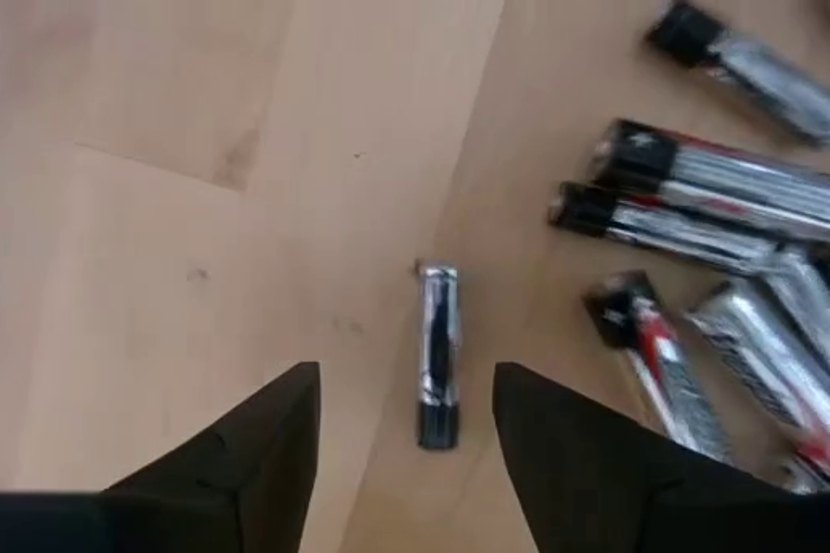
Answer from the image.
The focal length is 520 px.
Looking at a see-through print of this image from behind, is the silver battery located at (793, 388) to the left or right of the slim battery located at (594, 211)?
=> left
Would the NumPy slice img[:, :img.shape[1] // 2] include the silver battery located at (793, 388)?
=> no
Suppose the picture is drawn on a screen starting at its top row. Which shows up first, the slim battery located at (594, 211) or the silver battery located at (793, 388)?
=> the slim battery
